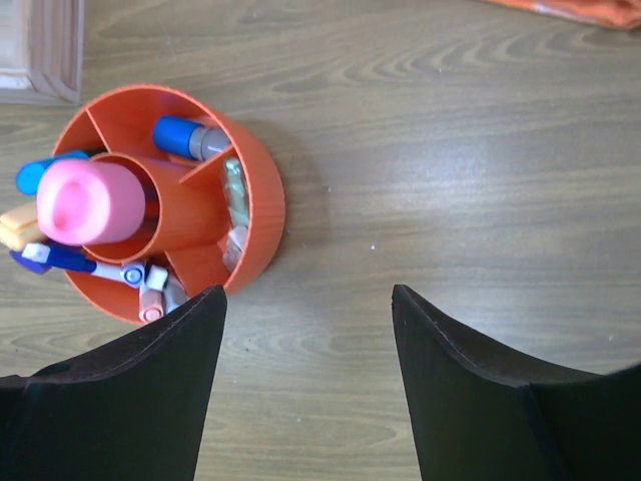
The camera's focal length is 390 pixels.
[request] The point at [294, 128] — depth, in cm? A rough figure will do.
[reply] Its depth is about 32 centimetres.
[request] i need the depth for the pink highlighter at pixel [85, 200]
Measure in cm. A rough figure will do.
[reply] The camera is 18 centimetres from the pink highlighter at pixel [85, 200].
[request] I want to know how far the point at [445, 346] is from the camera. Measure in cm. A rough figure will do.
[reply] Looks like 9 centimetres.
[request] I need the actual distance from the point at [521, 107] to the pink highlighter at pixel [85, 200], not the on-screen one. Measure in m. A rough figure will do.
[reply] roughly 0.28 metres
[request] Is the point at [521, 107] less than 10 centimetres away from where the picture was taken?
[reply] No
